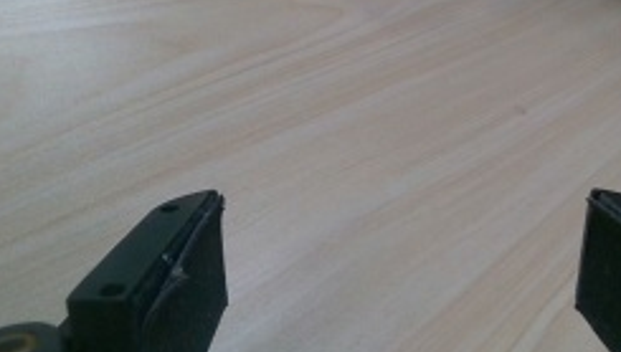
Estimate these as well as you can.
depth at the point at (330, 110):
21.8cm.
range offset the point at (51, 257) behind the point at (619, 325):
6.6cm.
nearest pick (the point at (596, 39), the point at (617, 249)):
The point at (617, 249).
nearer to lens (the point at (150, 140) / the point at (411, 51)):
The point at (150, 140).
